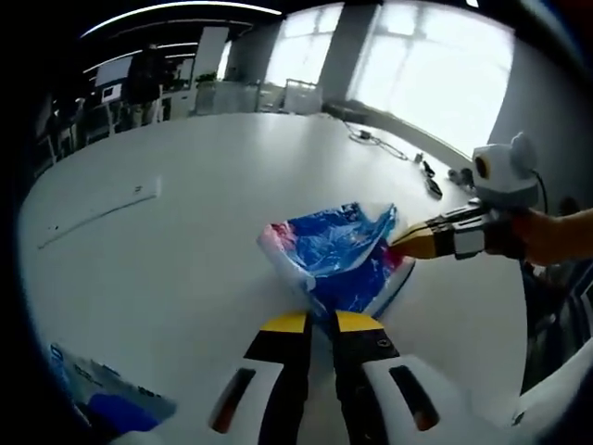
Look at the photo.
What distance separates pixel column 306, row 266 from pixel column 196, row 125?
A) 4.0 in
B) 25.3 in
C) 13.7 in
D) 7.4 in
B)

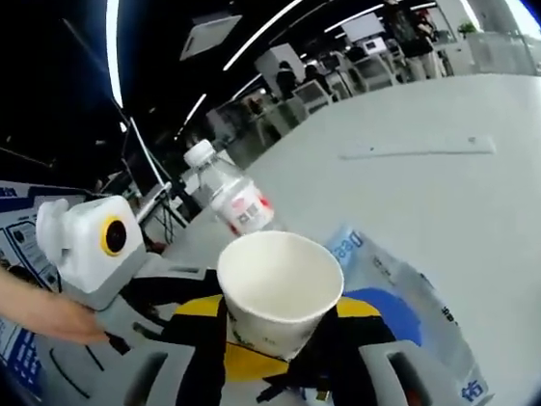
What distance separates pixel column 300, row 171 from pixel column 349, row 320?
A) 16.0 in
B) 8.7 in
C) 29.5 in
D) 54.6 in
A)

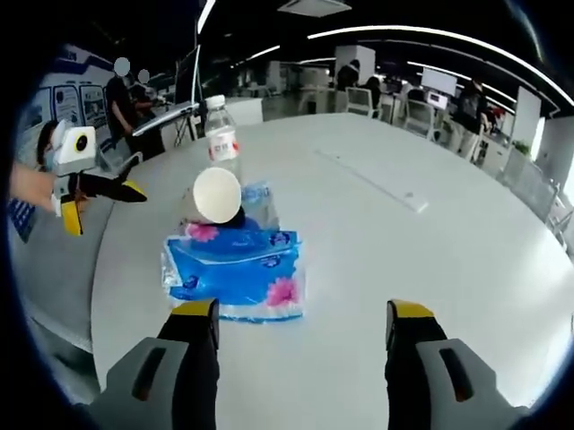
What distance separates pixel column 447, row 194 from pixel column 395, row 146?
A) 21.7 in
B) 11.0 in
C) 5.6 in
B)

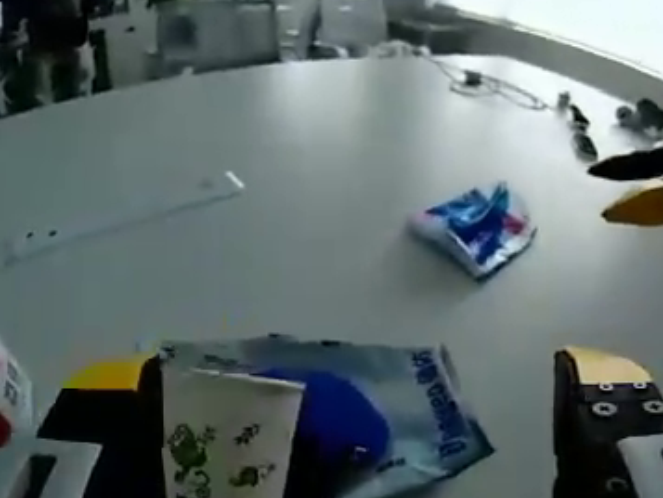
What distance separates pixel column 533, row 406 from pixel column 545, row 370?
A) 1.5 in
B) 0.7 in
A)

